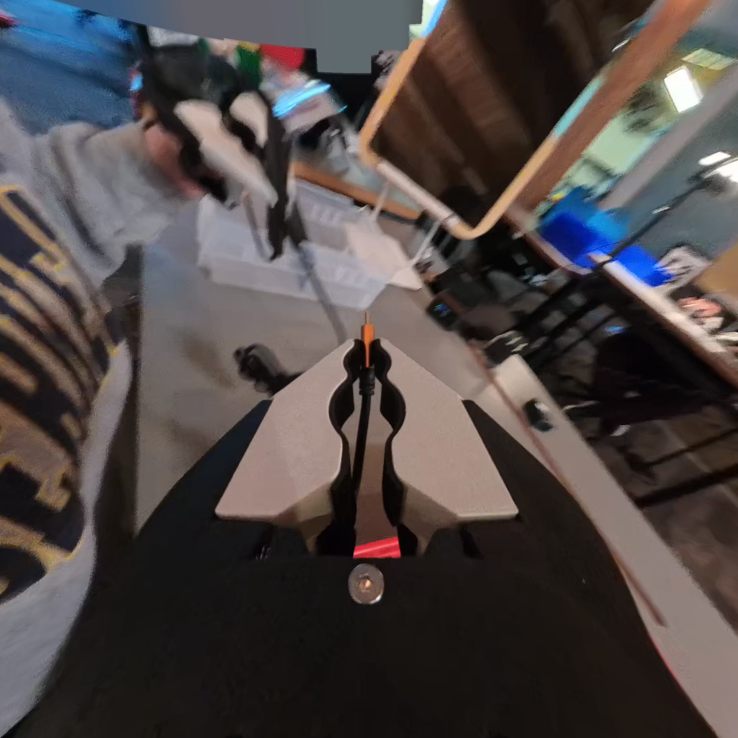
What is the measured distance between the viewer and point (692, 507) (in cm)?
219.2

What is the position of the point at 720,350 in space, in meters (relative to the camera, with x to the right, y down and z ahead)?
(1.444, -0.077, 1.274)

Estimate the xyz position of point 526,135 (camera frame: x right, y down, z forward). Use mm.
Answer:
(287, -428, 567)

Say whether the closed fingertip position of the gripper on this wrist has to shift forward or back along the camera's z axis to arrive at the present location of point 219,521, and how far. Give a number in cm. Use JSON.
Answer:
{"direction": "back", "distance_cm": 9.0}

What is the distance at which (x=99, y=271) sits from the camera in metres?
0.347

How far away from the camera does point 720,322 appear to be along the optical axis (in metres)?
1.304

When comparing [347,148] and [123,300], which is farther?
[347,148]

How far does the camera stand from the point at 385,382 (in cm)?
10.4

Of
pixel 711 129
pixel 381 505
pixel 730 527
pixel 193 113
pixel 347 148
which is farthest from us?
pixel 711 129

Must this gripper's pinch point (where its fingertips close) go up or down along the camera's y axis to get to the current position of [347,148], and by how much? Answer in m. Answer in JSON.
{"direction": "up", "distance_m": 0.638}

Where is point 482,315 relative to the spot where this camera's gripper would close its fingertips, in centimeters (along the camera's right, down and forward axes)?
(27.8, -11.7, 60.4)

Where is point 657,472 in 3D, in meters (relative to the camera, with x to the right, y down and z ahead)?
(2.134, 0.768, 2.288)

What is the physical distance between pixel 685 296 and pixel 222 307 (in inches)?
82.08

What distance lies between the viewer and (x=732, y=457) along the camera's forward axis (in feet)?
8.972

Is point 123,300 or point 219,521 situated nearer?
point 219,521

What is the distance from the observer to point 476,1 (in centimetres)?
53.8

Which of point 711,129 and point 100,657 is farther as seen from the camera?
point 711,129

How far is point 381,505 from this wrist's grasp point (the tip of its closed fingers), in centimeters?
25.7

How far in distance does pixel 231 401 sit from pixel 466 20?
2.491 ft

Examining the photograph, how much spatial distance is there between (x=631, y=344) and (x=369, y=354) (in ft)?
7.029

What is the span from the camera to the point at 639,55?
2076mm

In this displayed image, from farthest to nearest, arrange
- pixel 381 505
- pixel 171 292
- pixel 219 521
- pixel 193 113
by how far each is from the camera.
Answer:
pixel 171 292, pixel 381 505, pixel 193 113, pixel 219 521

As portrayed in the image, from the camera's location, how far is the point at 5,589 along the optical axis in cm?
17.7

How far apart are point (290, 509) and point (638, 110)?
5.216 metres

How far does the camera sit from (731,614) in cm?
164.1

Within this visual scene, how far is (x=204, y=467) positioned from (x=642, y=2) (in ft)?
2.781

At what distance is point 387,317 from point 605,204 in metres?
3.979
